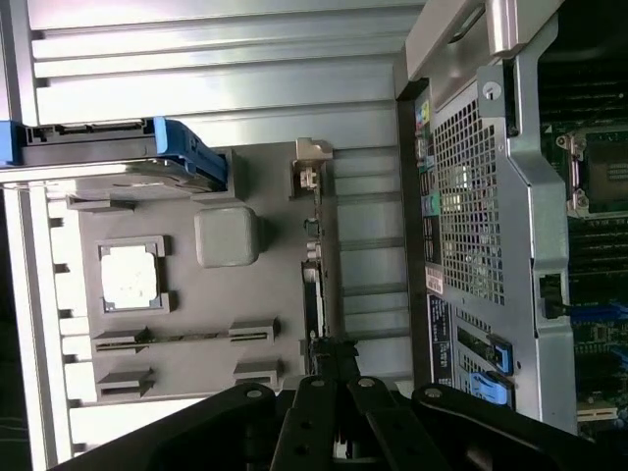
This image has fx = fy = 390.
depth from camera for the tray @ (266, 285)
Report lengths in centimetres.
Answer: about 32.8 centimetres
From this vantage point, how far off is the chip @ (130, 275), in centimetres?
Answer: about 30.9 centimetres
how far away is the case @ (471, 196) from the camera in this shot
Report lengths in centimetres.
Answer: about 22.8 centimetres
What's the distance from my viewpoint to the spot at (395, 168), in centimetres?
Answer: about 33.2 centimetres
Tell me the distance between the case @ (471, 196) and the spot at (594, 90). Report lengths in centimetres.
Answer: about 18.9 centimetres
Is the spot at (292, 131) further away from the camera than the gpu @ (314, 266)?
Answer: yep
